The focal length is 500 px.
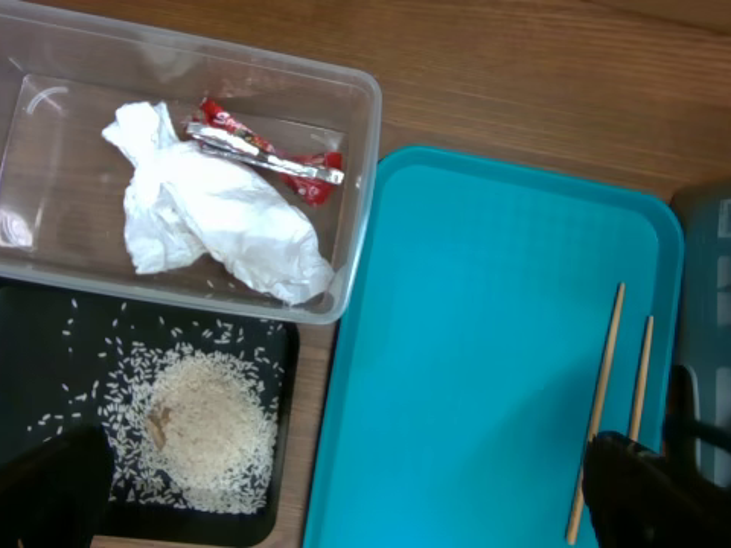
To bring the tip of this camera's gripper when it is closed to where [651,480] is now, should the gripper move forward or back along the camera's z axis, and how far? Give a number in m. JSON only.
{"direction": "back", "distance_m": 0.018}

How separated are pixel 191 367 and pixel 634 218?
43.1 centimetres

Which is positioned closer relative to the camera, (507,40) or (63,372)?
(63,372)

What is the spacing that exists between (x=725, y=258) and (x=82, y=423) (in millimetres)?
559

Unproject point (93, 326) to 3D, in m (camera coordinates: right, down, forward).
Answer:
(-0.229, 0.044, 0.408)

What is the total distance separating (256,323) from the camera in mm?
427

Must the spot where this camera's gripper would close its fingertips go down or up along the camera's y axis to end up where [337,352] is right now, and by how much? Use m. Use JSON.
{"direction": "down", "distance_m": 0.033}

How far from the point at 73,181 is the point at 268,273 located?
0.625 ft

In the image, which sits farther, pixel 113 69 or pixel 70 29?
pixel 113 69

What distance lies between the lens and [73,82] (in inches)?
16.54

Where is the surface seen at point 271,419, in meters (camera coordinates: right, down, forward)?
(-0.080, 0.125, 0.421)

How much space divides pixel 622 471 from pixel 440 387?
0.367 meters

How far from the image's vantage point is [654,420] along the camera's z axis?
45.7 centimetres

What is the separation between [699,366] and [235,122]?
0.459m

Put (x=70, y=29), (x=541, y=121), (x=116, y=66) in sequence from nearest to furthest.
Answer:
(x=70, y=29) → (x=116, y=66) → (x=541, y=121)

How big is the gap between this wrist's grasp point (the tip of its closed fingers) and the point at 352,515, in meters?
0.373

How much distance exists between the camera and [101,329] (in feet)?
1.341

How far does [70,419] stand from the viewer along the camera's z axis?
15.76 inches

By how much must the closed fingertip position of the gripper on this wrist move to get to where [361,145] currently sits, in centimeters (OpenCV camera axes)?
(0.0, -13.0, 27.6)

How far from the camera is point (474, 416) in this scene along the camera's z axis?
446 mm

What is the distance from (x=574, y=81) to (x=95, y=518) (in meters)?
0.526

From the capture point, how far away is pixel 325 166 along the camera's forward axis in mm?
433

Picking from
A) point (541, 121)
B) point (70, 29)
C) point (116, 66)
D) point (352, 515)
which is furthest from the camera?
point (541, 121)

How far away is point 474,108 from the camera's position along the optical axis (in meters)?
0.471

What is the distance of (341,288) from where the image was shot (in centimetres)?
34.6

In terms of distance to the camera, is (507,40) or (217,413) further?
(507,40)

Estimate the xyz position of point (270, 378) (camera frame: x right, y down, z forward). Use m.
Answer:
(-0.082, 0.090, 0.425)
